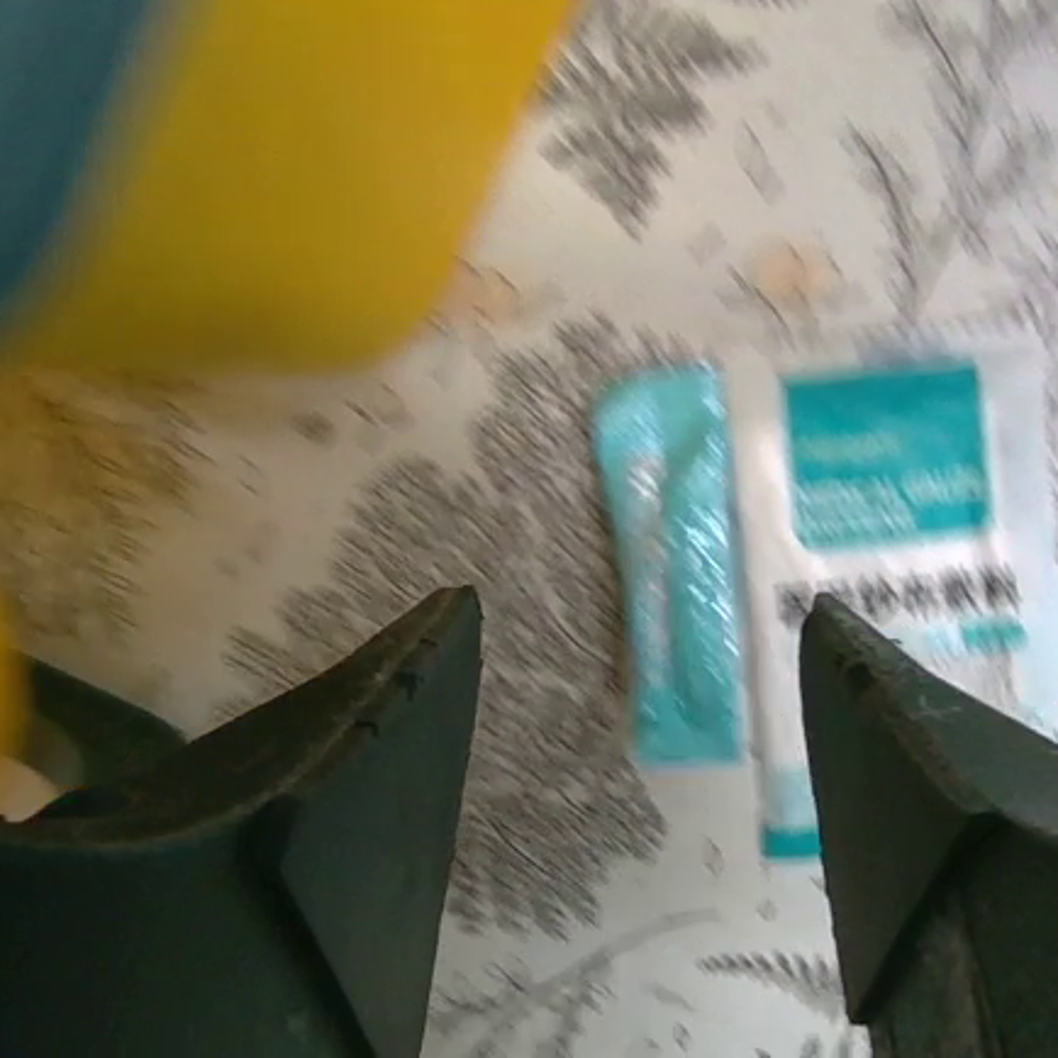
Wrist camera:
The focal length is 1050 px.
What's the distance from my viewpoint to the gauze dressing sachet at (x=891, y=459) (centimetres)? 19.3 centimetres
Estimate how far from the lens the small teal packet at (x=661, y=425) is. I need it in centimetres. 19.5 centimetres
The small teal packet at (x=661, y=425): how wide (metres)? 0.021 metres
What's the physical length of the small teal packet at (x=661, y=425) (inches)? 2.9 inches
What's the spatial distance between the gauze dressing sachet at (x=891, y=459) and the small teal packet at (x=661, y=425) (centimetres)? 4.3 centimetres
